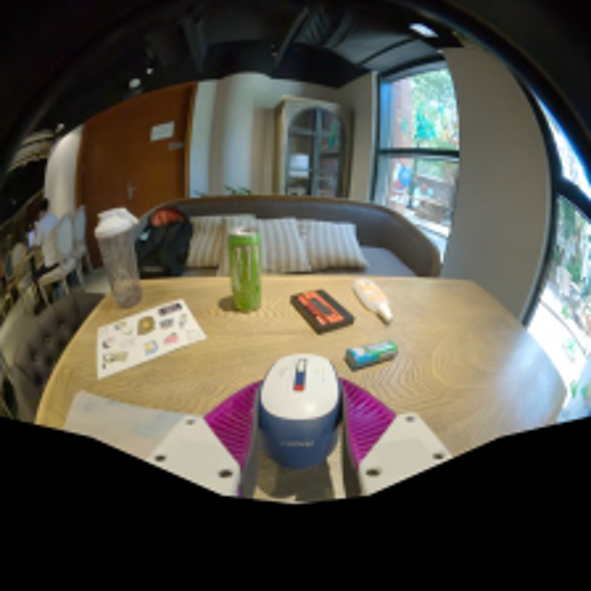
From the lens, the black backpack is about 1076 millimeters away.
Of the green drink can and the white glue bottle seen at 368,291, the white glue bottle is less tall.
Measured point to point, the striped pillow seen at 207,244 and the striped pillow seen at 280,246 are 420 millimeters apart.
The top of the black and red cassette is 16 millimeters above the table.
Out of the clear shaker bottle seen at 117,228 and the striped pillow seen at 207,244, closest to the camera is the clear shaker bottle.
